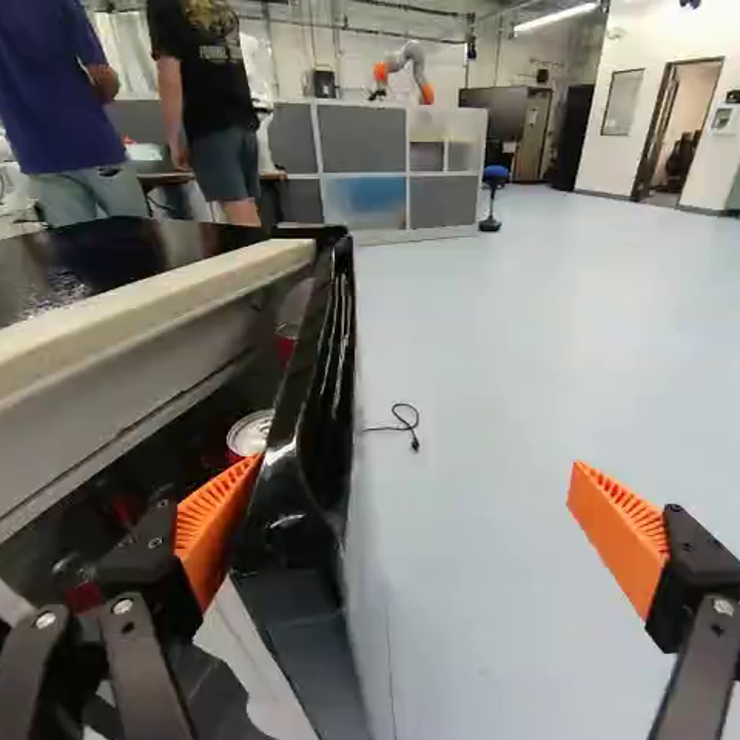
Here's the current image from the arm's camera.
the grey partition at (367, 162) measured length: 31 in
